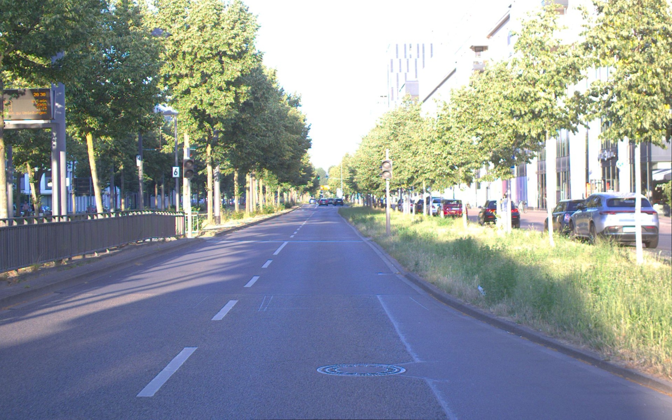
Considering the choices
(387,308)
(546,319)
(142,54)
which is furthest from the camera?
(142,54)

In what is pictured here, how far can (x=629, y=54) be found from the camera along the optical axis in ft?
77.0

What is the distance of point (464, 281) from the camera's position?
19461 mm

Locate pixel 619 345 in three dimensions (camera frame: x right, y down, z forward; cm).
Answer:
(268, 131, 1127)

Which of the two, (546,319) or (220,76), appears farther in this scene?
(220,76)

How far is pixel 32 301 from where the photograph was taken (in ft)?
57.2

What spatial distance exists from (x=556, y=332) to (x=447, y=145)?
39.3m

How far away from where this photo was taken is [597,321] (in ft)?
41.0

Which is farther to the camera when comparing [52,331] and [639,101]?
[639,101]

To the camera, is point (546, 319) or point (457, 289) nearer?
point (546, 319)

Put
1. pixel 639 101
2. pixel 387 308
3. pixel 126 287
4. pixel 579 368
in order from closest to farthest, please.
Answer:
pixel 579 368
pixel 387 308
pixel 126 287
pixel 639 101

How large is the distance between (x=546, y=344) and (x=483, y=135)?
29.3 metres

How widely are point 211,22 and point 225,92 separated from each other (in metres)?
2.90

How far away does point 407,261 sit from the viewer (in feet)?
94.1

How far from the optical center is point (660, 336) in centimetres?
1156

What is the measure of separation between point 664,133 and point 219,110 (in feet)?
96.1

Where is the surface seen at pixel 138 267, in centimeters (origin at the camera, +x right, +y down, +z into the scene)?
(-434, 135, 2656)

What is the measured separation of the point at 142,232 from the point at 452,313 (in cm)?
1709

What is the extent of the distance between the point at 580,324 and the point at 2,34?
1362 centimetres

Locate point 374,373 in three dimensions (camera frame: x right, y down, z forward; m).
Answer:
(0.35, 1.44, 10.40)

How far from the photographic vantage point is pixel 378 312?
16.3 metres

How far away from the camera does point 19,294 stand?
1713 centimetres

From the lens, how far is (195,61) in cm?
4926
